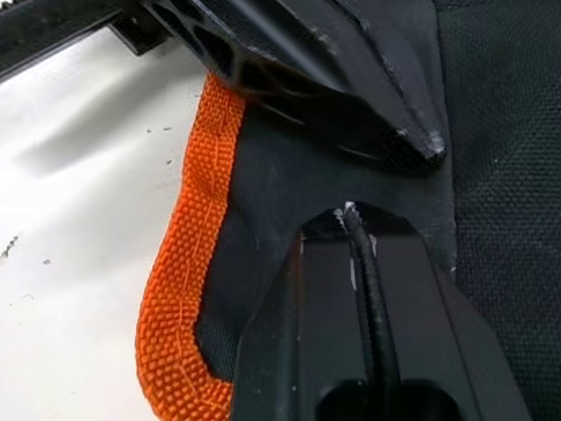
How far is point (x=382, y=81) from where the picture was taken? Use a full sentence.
Relative to the camera, point (x=382, y=81) sits at a depth of 9.6 centimetres.

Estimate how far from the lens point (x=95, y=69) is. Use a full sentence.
The depth of point (x=95, y=69) is 14.6 centimetres.

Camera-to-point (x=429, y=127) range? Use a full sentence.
From where the picture was taken, point (x=429, y=127) is about 9.6 centimetres away.

